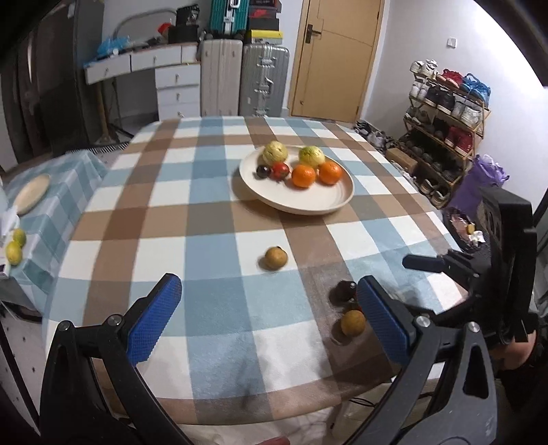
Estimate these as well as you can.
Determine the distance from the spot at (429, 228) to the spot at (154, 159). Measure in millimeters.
Best guess: 565 mm.
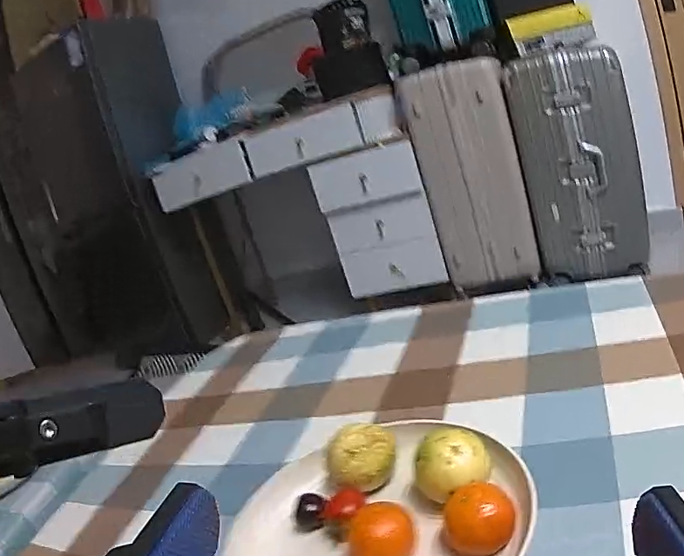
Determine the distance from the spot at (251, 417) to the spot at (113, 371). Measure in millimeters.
Best guess: 1950 mm.
